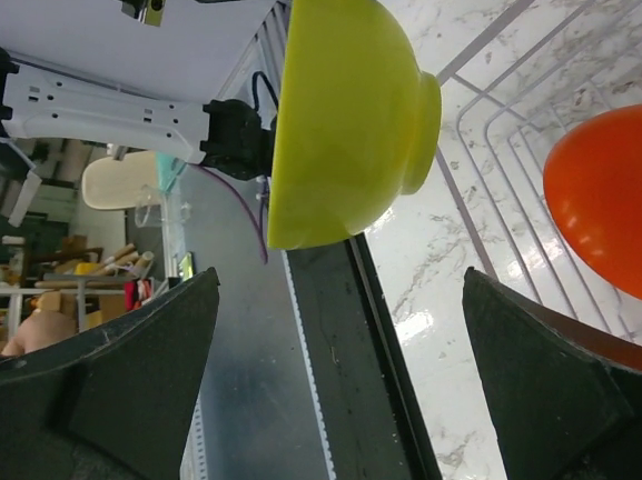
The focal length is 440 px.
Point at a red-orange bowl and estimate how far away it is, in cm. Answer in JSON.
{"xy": [631, 205], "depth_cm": 19.0}
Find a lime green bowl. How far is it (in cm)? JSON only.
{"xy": [342, 110], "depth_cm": 13.7}
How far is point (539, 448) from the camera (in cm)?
9.3
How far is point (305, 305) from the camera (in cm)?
57.2
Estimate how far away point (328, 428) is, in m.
0.509
